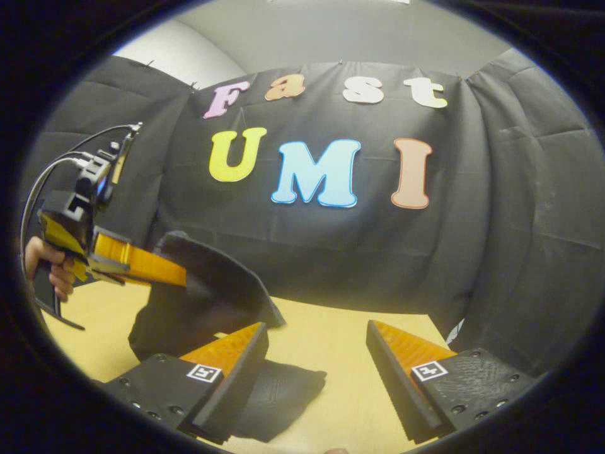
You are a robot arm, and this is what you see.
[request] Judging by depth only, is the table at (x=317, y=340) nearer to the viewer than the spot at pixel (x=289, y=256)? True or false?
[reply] True.
